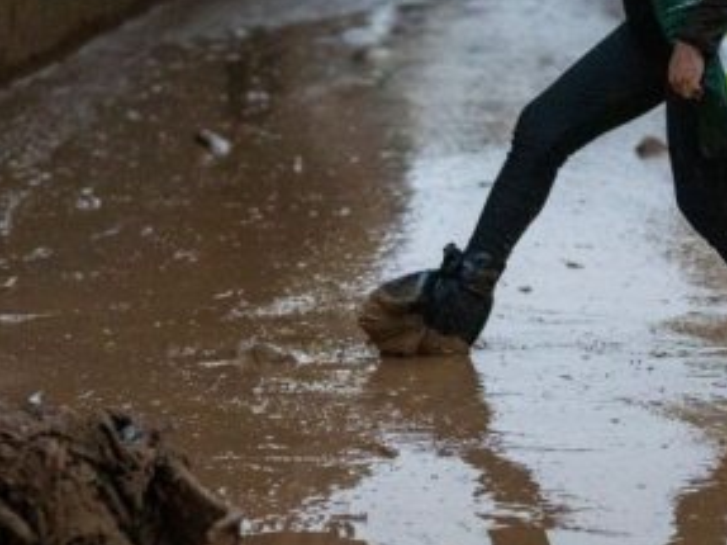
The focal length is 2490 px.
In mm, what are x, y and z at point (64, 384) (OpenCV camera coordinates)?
(-726, 271, 6084)

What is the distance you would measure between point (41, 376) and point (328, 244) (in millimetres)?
2190

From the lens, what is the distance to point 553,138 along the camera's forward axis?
6219mm

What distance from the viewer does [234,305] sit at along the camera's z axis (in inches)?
280

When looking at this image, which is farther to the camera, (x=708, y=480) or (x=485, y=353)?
(x=485, y=353)

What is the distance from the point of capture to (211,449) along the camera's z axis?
5.42 meters

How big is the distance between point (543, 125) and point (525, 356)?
60 centimetres

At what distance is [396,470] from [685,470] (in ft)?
1.99

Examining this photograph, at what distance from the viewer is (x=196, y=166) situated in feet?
33.3

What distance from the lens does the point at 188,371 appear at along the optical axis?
6.22 metres

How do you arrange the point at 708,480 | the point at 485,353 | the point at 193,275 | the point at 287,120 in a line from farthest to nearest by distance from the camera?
the point at 287,120 → the point at 193,275 → the point at 485,353 → the point at 708,480

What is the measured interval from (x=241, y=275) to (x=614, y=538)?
10.1 ft

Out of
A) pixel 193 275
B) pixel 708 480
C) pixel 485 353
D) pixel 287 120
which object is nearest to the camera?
pixel 708 480

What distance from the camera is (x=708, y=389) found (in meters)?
5.99

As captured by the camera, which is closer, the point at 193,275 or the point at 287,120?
the point at 193,275

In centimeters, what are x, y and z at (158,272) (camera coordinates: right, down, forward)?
(-63, 0, 767)

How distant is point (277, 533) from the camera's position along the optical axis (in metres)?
4.76

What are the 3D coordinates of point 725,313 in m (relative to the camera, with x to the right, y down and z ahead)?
(1.02, 0.11, 6.99)

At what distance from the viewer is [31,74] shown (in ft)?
44.9

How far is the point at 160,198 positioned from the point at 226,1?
36.7 feet

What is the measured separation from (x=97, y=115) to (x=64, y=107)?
14.0 inches

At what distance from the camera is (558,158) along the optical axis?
627cm
